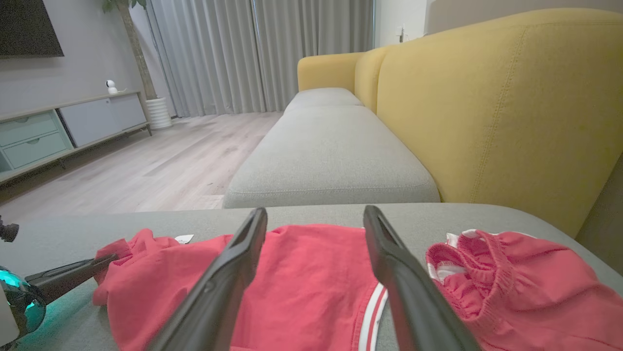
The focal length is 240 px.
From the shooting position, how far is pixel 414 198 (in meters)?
0.56

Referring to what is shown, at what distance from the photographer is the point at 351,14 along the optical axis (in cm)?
297.1

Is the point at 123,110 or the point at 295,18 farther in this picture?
the point at 295,18

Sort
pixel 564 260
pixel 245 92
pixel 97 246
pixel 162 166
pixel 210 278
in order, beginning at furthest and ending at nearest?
pixel 245 92 → pixel 162 166 → pixel 97 246 → pixel 564 260 → pixel 210 278

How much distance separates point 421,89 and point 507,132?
363 mm

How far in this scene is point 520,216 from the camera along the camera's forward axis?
1.290 feet

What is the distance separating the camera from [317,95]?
1.97 meters

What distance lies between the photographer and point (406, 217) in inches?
15.07

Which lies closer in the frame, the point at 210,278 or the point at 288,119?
the point at 210,278

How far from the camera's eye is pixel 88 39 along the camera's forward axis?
2.26 meters

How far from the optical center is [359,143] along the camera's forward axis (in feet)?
2.51

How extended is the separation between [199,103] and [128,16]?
1278 mm

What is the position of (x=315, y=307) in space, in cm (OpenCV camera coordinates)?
(0.3, 10.6, 22.5)

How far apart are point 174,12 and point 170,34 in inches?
10.47

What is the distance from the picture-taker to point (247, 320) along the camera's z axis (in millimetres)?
220

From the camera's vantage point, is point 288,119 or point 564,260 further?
point 288,119

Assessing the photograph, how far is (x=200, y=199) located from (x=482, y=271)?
4.281 feet

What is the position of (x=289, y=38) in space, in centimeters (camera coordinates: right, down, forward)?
(-30.0, -206.0, 312.3)

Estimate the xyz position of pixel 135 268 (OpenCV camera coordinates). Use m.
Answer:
(-0.172, 0.071, 0.229)

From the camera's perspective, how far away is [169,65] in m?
3.33

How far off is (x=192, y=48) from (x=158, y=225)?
3737 mm

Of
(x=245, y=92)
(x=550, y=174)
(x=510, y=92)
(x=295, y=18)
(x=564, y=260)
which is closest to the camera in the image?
(x=564, y=260)

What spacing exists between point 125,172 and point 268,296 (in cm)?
199.5
